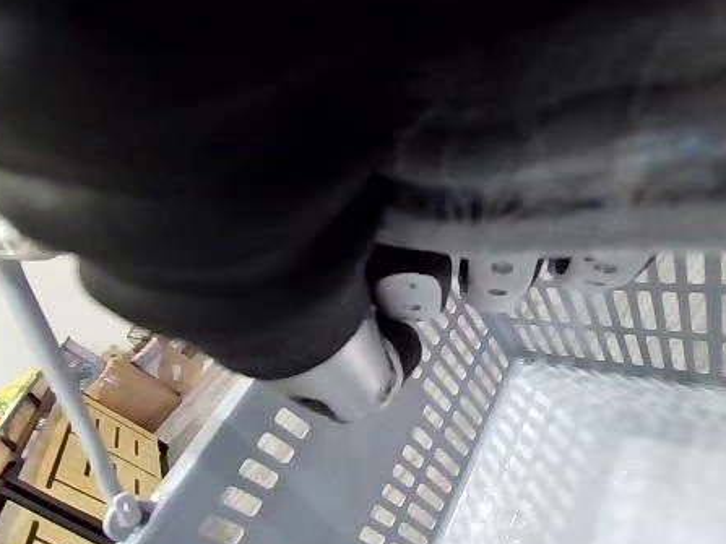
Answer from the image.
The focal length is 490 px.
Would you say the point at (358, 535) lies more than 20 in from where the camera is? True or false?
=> false
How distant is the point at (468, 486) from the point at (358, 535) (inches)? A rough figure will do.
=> approx 4 in
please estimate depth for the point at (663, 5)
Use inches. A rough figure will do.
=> Depth: 2 in.
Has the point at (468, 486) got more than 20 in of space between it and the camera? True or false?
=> false
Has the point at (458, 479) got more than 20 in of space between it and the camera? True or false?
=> false
